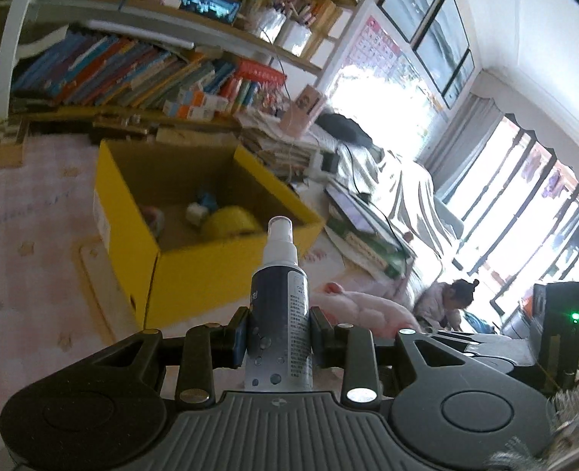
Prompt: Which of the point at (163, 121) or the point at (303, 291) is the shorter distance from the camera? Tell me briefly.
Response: Should be the point at (303, 291).

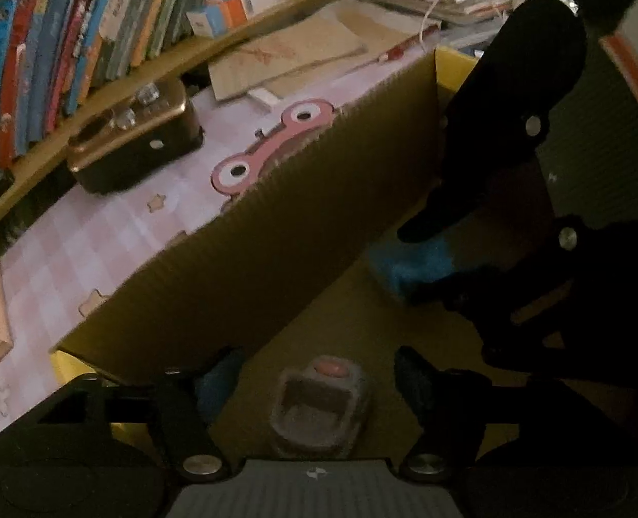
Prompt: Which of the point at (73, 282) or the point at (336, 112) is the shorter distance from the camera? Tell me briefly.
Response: Should be the point at (73, 282).

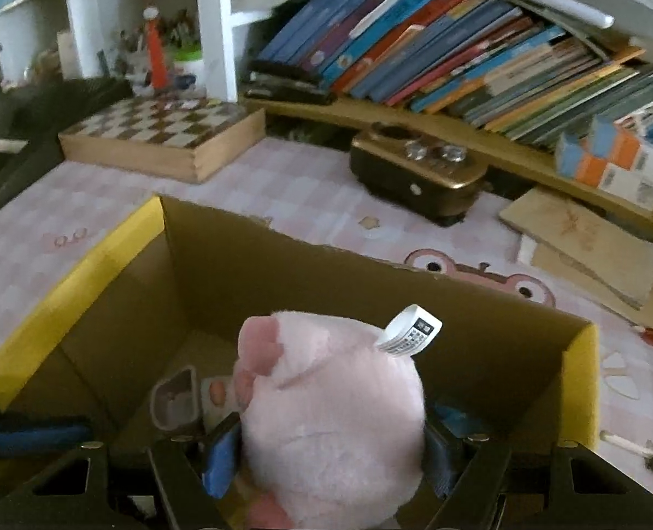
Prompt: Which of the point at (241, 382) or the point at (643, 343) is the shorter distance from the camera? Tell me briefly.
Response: Should be the point at (241, 382).

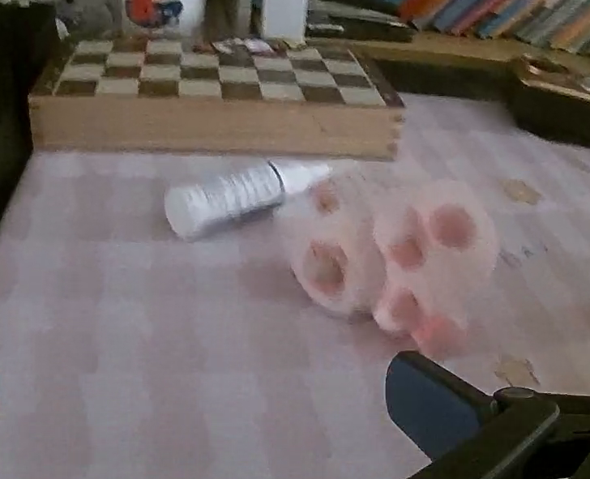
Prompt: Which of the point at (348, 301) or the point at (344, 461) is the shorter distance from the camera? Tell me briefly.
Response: Should be the point at (344, 461).

